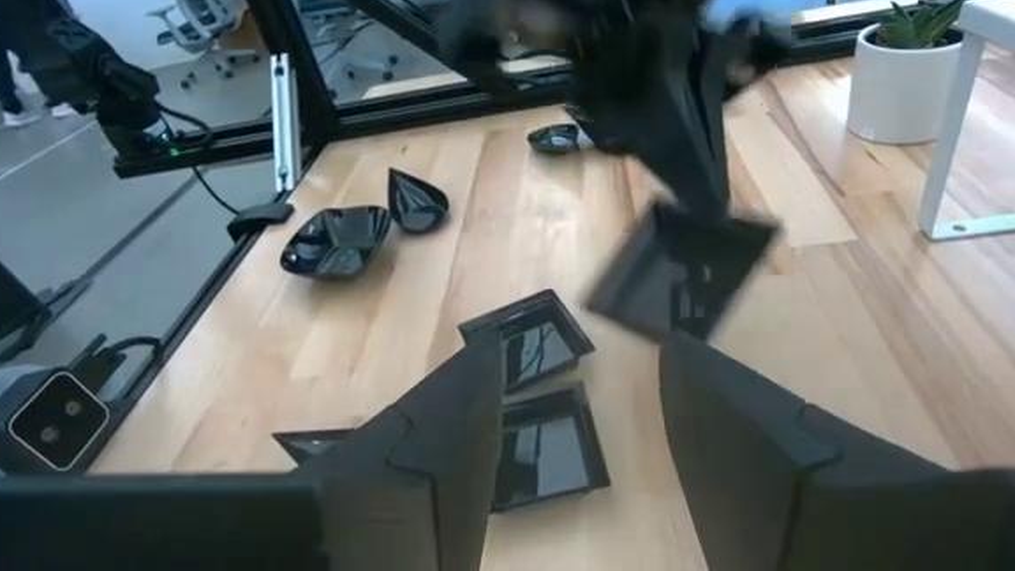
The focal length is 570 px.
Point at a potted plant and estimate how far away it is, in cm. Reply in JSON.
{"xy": [908, 48], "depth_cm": 41.7}
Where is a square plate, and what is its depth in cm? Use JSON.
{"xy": [547, 342], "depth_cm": 32.4}
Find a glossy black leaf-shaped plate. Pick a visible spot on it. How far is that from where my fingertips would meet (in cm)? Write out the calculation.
Where the fingertips would meet: pixel (588, 355), depth ≈ 10.9 cm
Glossy black leaf-shaped plate: pixel (332, 247), depth ≈ 44.0 cm
Ahead = object depth − fingertip depth = 44.0 − 10.9 = 33.1 cm
Right of the fingertips ≈ -16.6 cm
Down from the fingertips ≈ -2.6 cm
Distance = √(ahead² + right² + down²) = √(33.1² + (-16.6)² + (-2.6)²) = 37.1 cm
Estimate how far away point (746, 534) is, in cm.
7.3
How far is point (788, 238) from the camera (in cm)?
37.7
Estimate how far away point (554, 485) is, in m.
0.261
